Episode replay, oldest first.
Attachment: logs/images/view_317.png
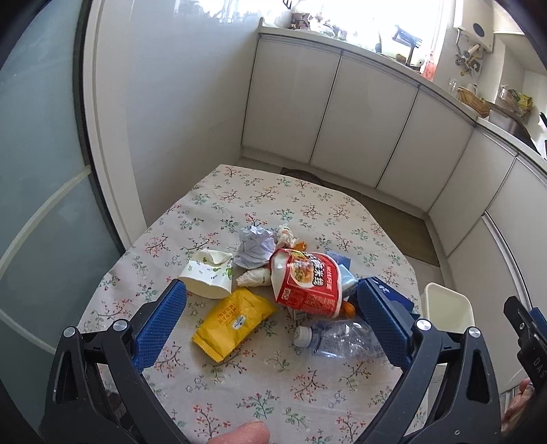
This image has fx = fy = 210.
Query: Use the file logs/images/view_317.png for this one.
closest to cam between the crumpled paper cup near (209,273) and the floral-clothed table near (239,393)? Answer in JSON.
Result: {"estimate": "floral-clothed table"}
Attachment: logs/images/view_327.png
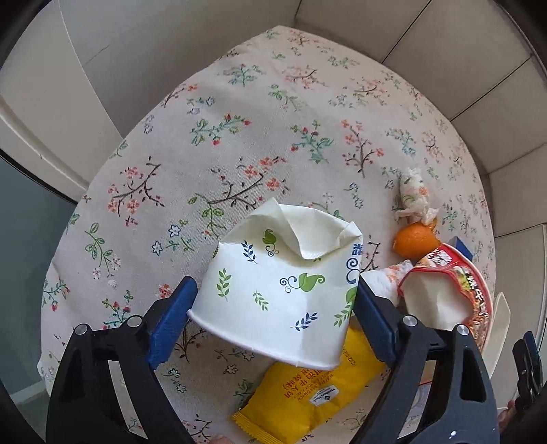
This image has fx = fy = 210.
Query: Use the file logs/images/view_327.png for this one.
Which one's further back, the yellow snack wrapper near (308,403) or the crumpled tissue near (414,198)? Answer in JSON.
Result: {"estimate": "crumpled tissue"}
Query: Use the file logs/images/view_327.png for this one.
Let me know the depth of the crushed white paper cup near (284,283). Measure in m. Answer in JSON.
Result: {"estimate_m": 0.101}
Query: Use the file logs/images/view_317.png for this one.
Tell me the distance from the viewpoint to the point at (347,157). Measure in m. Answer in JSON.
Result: {"estimate_m": 1.024}
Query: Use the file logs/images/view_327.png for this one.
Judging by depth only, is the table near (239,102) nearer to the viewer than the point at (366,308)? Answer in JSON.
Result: {"estimate": false}
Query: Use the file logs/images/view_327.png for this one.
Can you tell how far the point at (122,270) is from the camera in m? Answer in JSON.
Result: {"estimate_m": 0.126}
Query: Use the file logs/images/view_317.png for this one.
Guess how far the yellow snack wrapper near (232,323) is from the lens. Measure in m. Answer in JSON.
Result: {"estimate_m": 0.280}
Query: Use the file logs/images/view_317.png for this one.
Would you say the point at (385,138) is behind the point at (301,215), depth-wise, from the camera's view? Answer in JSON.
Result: {"estimate": true}
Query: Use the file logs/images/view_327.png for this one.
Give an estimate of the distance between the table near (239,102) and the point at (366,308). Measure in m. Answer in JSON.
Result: {"estimate_m": 0.192}
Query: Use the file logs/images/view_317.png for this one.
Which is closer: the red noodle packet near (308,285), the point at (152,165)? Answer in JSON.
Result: {"estimate": "red noodle packet near (308,285)"}
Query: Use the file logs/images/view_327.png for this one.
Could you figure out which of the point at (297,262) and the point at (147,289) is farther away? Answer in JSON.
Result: {"estimate": "point at (147,289)"}
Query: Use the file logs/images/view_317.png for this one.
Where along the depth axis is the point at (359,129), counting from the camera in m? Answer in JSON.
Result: {"estimate_m": 0.904}
